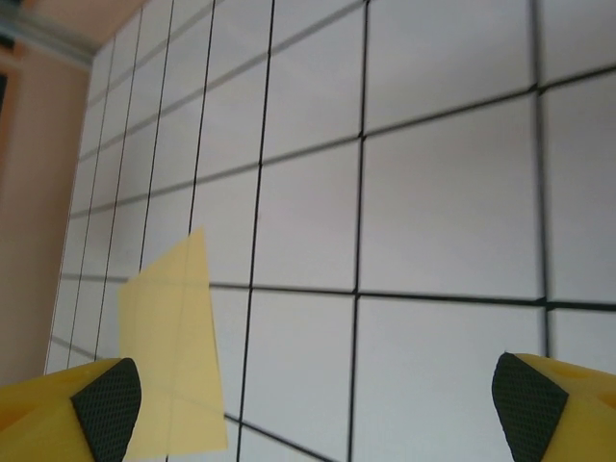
The distance between the camera and the sheet at pixel x=172, y=367 comes out to 35.7 centimeters.
The distance between the camera and the point at x=217, y=167 comes out to 35.5 centimeters.
The distance between the camera and the point at x=394, y=69 comes out to 23.5 centimeters.
The distance between the camera and the point at x=174, y=412 comes out to 34.3 centimeters.
The distance between the camera and the point at x=124, y=195 comes out to 49.5 centimeters.
